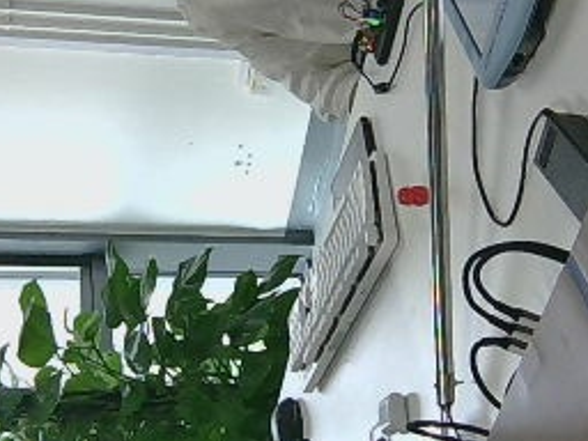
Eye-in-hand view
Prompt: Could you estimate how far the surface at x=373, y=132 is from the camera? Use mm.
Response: 1334 mm

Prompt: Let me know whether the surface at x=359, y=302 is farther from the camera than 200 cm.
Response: no

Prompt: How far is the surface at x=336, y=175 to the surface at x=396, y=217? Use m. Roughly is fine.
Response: 0.24 m

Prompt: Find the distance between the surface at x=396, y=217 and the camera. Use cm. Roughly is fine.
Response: 123 cm

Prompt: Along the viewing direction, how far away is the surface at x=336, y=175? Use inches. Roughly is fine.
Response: 57 in

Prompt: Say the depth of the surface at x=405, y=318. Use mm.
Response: 1201 mm

